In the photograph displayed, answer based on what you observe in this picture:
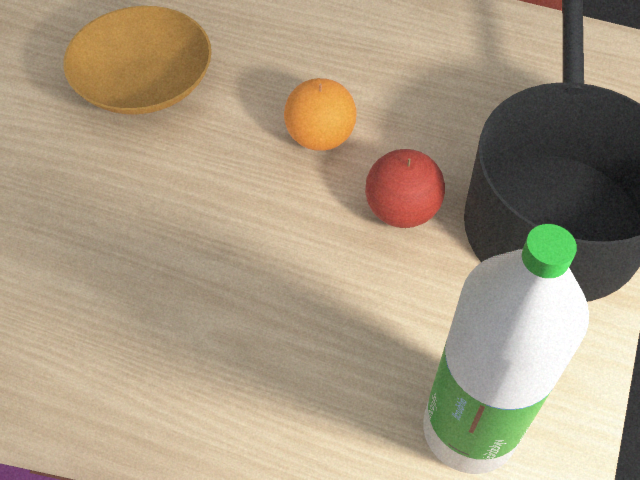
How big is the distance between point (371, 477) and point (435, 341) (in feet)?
0.50

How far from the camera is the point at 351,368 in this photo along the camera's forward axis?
790 mm

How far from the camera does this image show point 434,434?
2.356ft

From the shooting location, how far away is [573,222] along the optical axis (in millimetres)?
881

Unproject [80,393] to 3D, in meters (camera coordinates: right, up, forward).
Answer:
(-0.227, -0.146, 0.774)

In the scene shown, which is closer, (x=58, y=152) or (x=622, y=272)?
(x=622, y=272)

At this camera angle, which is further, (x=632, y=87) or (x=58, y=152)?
(x=632, y=87)

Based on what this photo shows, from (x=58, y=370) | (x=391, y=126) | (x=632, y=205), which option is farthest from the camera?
(x=391, y=126)

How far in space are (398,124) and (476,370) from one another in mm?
448

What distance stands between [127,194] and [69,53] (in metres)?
0.20

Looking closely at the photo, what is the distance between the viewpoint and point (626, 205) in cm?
89.3

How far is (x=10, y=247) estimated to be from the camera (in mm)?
864

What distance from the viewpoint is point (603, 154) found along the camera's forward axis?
899 mm

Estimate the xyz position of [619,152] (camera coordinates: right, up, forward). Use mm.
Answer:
(323, 94, 881)

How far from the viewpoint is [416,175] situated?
0.82 meters

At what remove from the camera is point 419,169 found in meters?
0.83

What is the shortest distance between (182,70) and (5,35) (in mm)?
242
